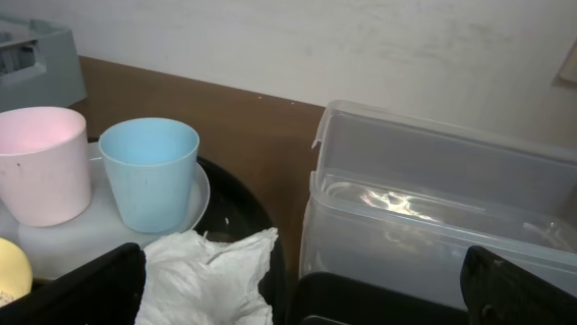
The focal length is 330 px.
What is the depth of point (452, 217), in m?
0.397
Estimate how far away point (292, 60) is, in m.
0.596
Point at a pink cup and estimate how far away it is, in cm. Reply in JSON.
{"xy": [34, 163], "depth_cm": 23.9}
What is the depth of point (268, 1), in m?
0.554
